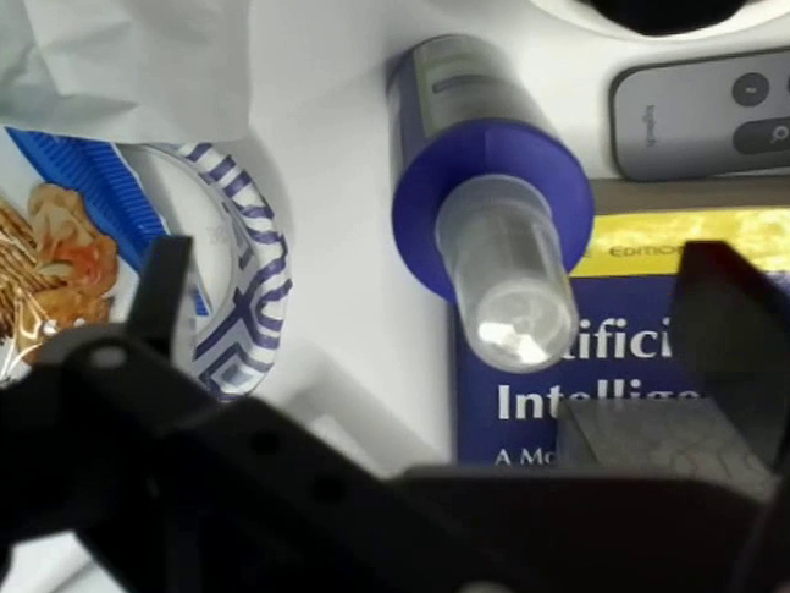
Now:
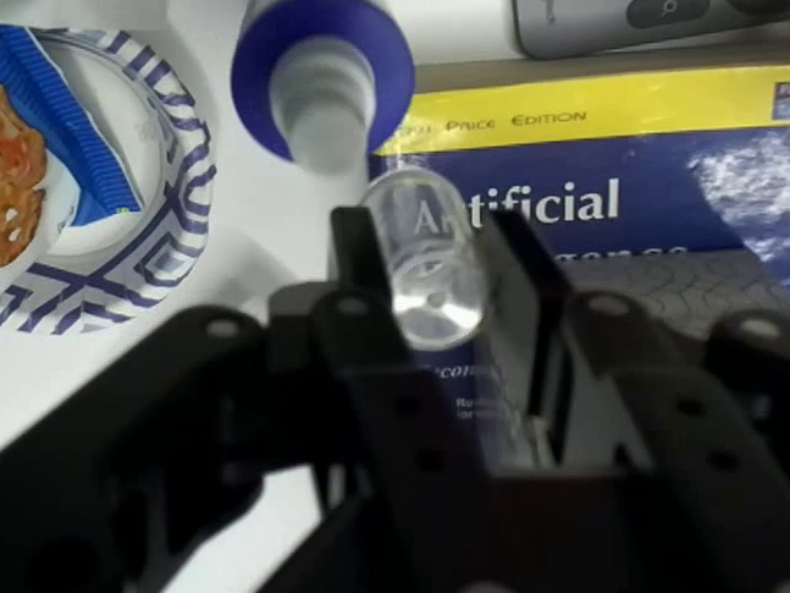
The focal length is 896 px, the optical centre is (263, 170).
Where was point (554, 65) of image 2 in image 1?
[653, 188]
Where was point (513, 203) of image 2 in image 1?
[606, 336]
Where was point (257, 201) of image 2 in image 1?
[330, 312]
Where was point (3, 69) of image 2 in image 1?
[80, 175]
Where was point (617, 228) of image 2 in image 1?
hidden
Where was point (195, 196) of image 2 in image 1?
[268, 310]
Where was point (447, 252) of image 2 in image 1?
moved
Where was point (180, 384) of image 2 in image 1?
on the gripper
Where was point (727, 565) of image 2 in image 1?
on the gripper
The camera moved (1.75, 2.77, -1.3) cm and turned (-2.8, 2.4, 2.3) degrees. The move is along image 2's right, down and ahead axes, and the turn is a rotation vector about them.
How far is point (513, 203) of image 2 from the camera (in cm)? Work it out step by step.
Match in image 1: (606, 336)
Lens distortion: small
Without the rotation = (606, 336) rotated by (2.8, -2.4, -2.3) degrees = (567, 276)
Shift in y = 276 - 203 = 73 px
Pixels from centre = 276 - 170 = 106 px
Depth = (focal length * move down - pixels from centre * move ahead) / shift = (896 * 2.77 - 106 * (-1.3)) / 73 = (2481.92 - (-137.8)) / 73 = 2619.72 / 73 = 35.9 cm
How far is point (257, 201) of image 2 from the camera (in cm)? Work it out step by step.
Match in image 1: (330, 312)
Lens distortion: small
Without the rotation = (330, 312) rotated by (2.8, -2.4, -2.3) degrees = (297, 265)
Shift in y = 265 - 201 = 64 px
Pixels from centre = 265 - 170 = 95 px
Depth = (focal length * move down - pixels from centre * move ahead) / shift = (896 * 2.77 - 95 * (-1.3)) / 64 = (2481.92 - (-123.5)) / 64 = 2605.42 / 64 = 40.7 cm
